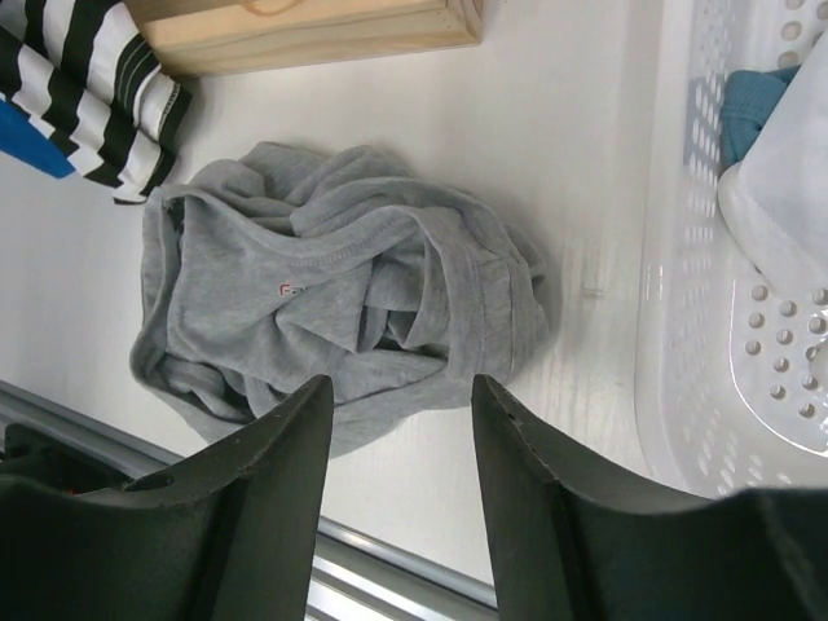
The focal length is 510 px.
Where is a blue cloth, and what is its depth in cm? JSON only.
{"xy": [754, 93], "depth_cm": 19.3}
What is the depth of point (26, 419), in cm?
53.5
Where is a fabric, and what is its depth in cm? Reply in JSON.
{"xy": [298, 265], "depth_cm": 25.3}
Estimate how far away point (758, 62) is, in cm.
21.1
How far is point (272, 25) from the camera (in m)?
0.276
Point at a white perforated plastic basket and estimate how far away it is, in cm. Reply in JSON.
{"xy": [731, 401], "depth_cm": 22.5}
